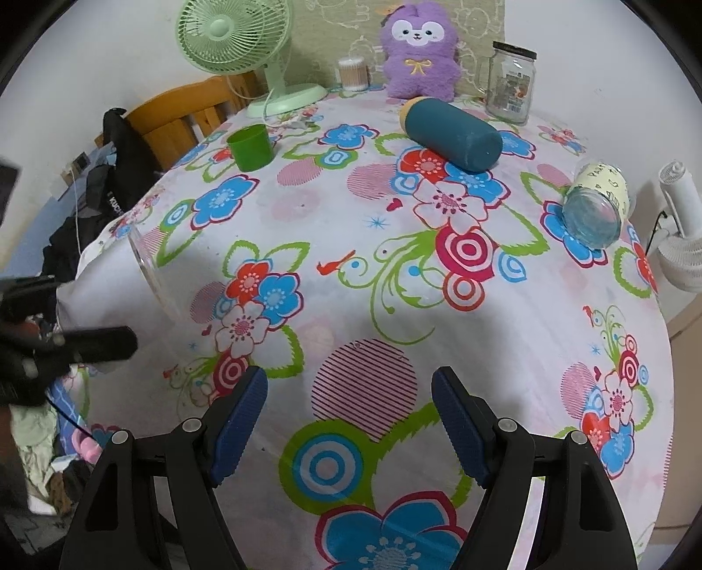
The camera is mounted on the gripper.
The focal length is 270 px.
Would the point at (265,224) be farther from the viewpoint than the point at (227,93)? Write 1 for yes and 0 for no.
0
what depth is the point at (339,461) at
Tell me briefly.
Somewhere near 124 mm.
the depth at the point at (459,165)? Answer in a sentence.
The point at (459,165) sits about 230 mm away.
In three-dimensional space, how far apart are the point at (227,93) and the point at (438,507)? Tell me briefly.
809 mm or so.
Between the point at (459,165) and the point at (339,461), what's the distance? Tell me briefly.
Roughly 269 mm in a straight line.
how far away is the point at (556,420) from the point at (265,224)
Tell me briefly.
approx 266 mm
